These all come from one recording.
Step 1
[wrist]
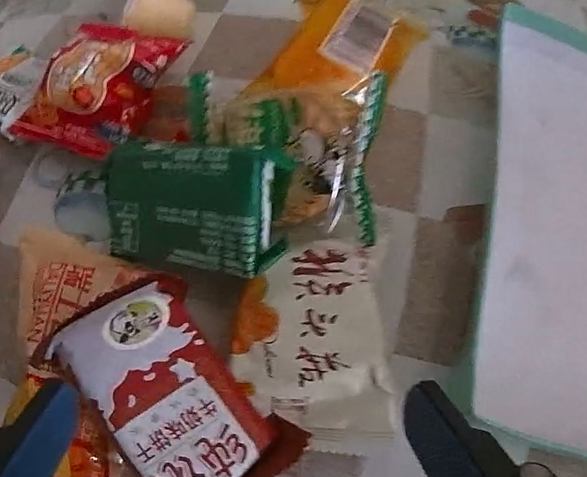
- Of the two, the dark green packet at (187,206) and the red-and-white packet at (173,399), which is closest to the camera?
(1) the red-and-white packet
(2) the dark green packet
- (1)
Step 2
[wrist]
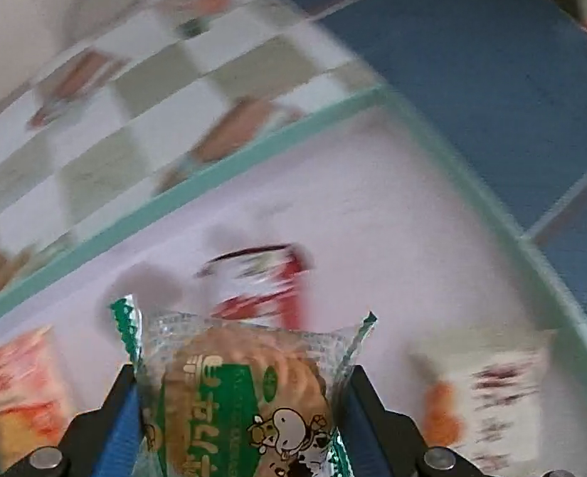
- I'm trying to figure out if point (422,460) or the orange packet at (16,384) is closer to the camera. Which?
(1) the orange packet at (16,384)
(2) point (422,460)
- (2)
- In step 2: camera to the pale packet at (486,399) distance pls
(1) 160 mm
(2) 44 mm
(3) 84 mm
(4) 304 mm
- (1)
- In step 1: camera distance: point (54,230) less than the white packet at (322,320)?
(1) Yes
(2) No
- (2)
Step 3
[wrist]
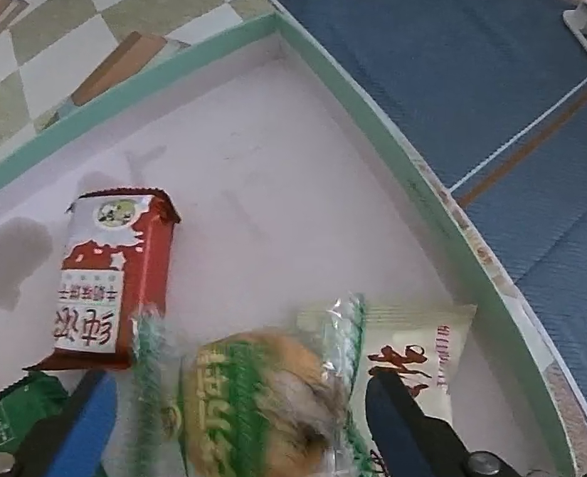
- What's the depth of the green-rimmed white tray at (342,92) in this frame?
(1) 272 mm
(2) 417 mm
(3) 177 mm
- (3)
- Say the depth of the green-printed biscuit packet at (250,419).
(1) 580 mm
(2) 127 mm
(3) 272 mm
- (2)
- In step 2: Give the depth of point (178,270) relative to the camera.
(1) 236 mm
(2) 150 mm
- (1)
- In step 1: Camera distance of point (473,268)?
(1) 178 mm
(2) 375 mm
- (1)
